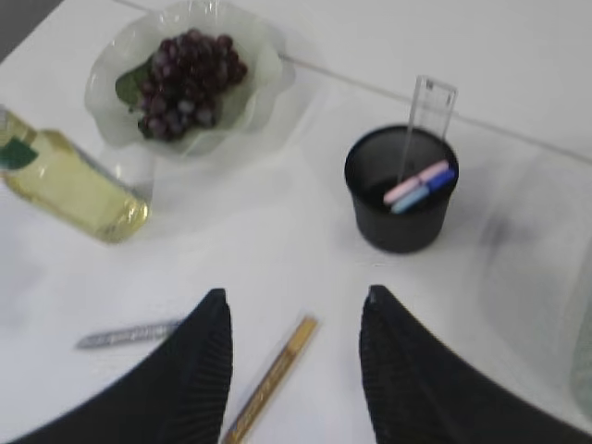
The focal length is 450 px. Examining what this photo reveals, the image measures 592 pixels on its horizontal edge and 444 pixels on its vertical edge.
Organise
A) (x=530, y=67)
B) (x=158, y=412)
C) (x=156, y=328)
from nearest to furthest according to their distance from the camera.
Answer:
1. (x=158, y=412)
2. (x=156, y=328)
3. (x=530, y=67)

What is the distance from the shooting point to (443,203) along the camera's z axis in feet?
1.058

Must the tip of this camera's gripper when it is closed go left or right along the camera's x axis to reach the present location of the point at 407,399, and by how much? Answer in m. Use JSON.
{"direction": "right", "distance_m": 0.020}

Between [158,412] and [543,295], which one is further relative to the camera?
[543,295]

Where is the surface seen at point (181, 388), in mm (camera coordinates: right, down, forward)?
(-19, 29, 73)

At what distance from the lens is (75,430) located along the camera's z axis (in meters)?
0.062

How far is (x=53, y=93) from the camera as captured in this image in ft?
1.938

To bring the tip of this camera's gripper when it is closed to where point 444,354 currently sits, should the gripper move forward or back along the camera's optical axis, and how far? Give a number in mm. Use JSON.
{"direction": "back", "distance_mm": 37}

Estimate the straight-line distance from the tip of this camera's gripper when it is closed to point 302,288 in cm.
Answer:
30.2

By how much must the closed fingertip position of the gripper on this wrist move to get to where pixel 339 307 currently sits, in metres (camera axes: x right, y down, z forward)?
(0.039, 0.066, 0.284)

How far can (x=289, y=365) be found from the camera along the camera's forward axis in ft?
1.269

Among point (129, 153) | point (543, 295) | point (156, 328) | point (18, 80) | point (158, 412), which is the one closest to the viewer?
point (158, 412)

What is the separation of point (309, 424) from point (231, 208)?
8.42 inches

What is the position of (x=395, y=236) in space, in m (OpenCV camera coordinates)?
(0.079, 0.026, 0.367)

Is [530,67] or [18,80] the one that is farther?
[18,80]

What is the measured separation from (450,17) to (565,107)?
0.164m

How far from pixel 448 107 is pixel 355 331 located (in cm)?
24.5

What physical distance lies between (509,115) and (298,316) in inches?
11.20

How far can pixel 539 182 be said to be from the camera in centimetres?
41.6

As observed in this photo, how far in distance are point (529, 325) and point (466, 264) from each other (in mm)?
67

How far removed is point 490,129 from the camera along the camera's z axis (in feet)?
1.472

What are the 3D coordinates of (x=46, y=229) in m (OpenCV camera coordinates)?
(-0.277, 0.028, 0.505)

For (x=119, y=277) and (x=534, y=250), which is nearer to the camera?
(x=534, y=250)

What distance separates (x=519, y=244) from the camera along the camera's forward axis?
1.302 ft

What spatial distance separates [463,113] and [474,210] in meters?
0.108

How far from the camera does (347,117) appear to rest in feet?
1.598

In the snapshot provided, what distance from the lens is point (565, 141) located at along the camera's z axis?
0.427 metres
